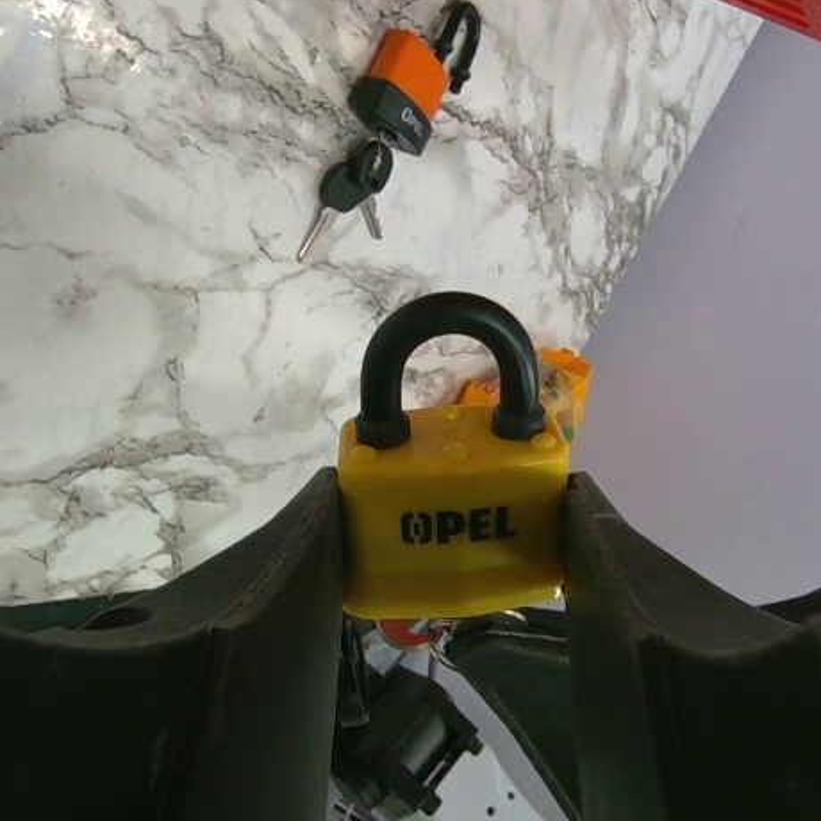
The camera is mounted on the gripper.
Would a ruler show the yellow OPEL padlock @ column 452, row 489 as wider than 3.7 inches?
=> No.
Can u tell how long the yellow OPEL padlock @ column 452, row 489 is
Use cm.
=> Roughly 6.3 centimetres.
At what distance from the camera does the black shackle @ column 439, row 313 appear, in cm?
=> Roughly 12.4 centimetres.
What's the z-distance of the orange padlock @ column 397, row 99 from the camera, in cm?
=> Roughly 31.9 centimetres.
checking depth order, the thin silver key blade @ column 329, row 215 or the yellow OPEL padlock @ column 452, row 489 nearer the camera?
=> The yellow OPEL padlock.
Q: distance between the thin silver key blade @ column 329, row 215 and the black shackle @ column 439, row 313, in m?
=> Roughly 0.245 metres.
